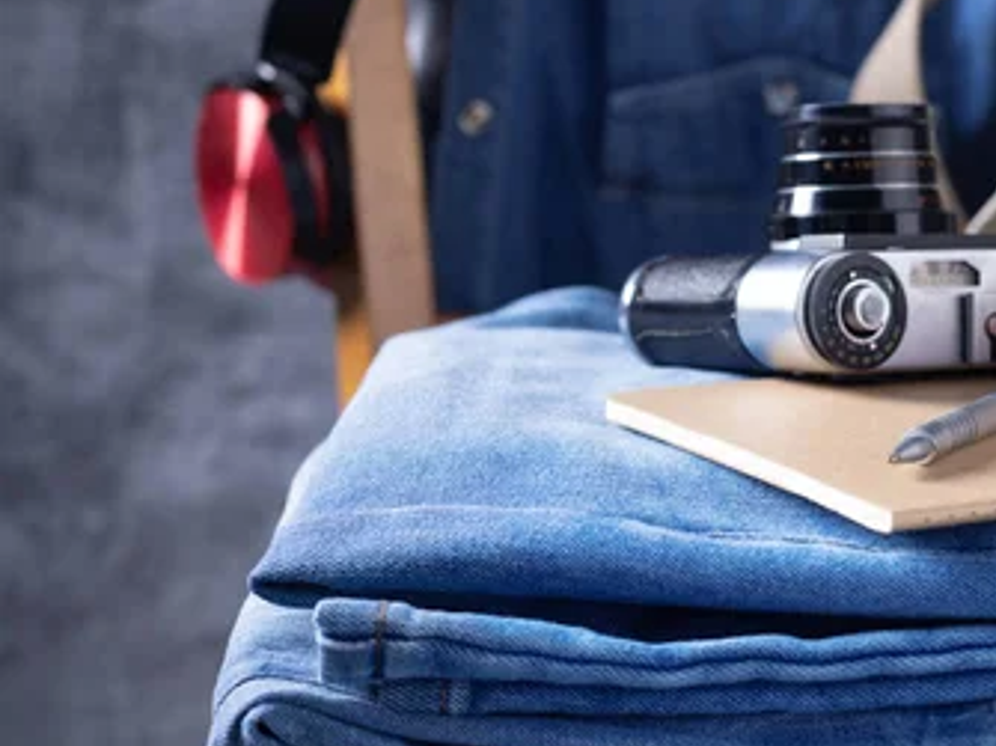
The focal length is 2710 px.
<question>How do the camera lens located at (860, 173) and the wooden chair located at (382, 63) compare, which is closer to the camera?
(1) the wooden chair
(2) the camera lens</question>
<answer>(2) the camera lens</answer>
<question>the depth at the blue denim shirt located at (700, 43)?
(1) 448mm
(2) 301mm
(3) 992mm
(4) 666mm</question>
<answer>(3) 992mm</answer>
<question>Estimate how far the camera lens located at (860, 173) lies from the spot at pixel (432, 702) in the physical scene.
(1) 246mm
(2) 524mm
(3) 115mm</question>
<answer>(1) 246mm</answer>
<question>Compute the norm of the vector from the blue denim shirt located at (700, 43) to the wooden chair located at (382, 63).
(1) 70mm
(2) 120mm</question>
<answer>(2) 120mm</answer>
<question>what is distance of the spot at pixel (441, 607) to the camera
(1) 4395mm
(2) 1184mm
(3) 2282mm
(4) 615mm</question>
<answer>(4) 615mm</answer>
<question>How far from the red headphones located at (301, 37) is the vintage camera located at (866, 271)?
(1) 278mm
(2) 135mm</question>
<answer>(1) 278mm</answer>
